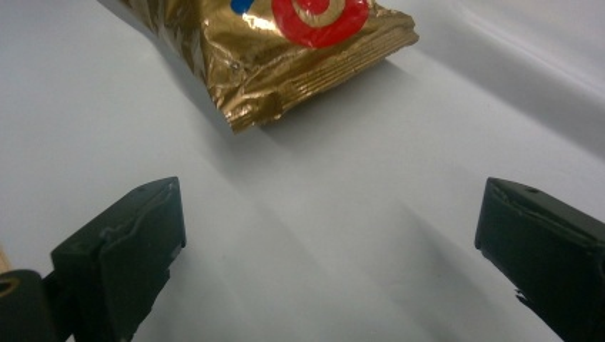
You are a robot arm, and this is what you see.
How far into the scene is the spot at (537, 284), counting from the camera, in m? 0.070 m
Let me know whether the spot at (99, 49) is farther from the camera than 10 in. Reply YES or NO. NO
